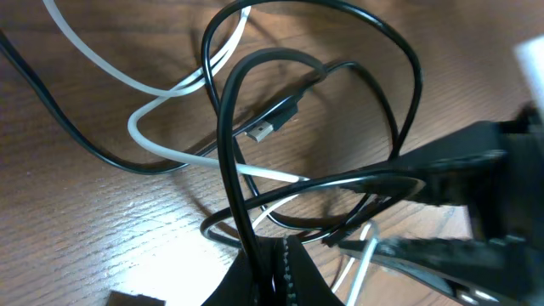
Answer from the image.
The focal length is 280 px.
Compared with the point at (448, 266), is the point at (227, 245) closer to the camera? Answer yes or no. No
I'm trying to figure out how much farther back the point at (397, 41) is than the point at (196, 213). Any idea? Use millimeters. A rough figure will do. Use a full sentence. Along the optical axis, the point at (397, 41) is offset behind the point at (196, 213) by 67 millimetres.
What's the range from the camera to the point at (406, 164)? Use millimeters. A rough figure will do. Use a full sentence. The camera is separated from the point at (406, 164) by 134 millimetres.
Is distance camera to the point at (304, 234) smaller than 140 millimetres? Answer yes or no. No
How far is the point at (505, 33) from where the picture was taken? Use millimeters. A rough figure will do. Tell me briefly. The camera depth at the point at (505, 33) is 307 millimetres.
